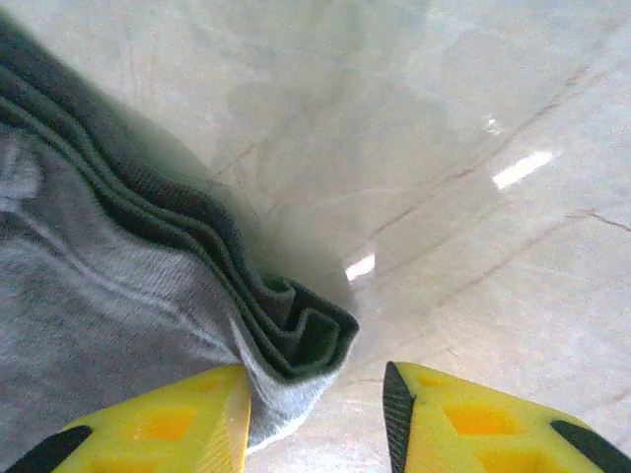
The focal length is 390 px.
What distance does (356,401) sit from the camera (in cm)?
12.1

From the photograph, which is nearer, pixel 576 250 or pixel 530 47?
pixel 530 47

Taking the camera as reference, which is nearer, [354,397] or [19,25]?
[19,25]

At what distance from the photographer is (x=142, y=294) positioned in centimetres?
9.1

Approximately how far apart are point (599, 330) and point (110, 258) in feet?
0.40

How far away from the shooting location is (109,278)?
0.292ft

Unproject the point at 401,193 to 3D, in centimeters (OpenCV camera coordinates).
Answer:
(1.9, -0.9, 8.2)

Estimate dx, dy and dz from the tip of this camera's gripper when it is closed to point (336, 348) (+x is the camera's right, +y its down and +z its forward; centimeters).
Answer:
(0.5, -0.7, 0.4)

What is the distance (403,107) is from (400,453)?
0.07 m

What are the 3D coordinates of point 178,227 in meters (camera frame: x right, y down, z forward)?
(-0.029, -0.002, 0.084)

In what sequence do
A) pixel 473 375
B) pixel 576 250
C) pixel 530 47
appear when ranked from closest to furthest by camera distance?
1. pixel 530 47
2. pixel 576 250
3. pixel 473 375

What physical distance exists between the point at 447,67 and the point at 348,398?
9.6cm

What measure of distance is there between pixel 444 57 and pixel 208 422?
0.07 m

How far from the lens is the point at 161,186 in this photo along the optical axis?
0.268ft

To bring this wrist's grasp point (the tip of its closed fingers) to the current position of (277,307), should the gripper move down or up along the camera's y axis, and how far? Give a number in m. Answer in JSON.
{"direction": "up", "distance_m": 0.018}

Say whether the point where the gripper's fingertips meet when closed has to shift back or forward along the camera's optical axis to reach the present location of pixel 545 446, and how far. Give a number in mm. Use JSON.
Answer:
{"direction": "back", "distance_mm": 37}

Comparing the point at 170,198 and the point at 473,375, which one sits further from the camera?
the point at 473,375

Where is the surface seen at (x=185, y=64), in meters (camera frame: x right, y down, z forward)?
(-0.023, -0.032, 0.070)

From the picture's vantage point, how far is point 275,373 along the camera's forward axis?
89 mm

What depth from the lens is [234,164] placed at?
8.0cm

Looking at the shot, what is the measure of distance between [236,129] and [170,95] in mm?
14

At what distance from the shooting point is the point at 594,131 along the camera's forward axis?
0.07 metres

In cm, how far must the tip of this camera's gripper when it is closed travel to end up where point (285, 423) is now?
1.7

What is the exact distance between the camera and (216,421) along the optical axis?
0.07 m

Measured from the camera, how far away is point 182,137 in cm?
7.8

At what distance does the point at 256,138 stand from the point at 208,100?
11 millimetres

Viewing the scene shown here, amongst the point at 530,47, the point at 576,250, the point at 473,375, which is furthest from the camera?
the point at 473,375
